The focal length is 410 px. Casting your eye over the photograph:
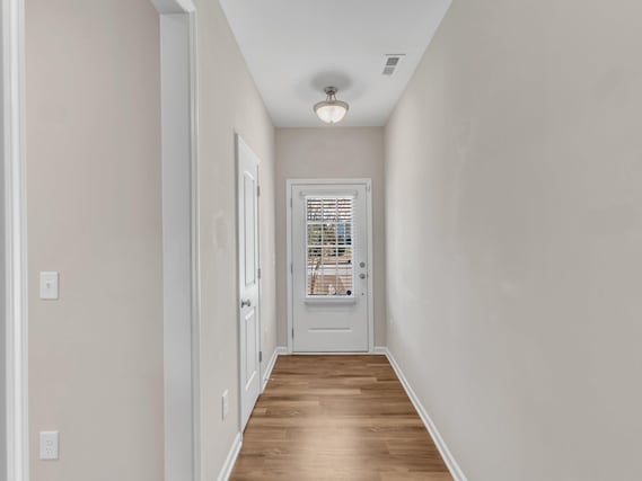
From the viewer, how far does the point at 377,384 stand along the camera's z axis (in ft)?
12.4

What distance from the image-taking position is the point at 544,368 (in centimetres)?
135

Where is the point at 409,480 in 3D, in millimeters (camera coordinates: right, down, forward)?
(478, 1308, 2234)

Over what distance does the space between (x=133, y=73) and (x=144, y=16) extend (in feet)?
0.91

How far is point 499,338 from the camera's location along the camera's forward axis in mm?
1709

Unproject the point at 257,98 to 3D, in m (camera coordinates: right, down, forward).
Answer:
(-0.57, -1.27, 3.66)

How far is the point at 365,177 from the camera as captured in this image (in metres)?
4.85

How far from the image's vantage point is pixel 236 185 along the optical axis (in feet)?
8.95

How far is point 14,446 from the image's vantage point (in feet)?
2.56

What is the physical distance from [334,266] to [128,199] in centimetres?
317

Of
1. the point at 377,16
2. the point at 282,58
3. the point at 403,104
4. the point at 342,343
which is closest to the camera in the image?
the point at 377,16

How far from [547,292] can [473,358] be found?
789mm

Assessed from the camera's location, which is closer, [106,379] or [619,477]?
[619,477]

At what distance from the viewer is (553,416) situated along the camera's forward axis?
4.29ft

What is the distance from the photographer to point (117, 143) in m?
1.92

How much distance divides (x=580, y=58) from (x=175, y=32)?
5.10ft

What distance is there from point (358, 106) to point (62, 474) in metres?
3.67

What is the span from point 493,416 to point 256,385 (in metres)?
2.11

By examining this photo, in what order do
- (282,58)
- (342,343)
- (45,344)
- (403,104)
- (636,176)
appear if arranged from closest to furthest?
1. (636,176)
2. (45,344)
3. (282,58)
4. (403,104)
5. (342,343)

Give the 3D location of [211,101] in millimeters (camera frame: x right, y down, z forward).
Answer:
(-575, -729, 2145)

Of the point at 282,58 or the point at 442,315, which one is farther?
the point at 282,58

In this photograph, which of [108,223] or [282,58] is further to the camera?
[282,58]

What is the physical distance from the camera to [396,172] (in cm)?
410
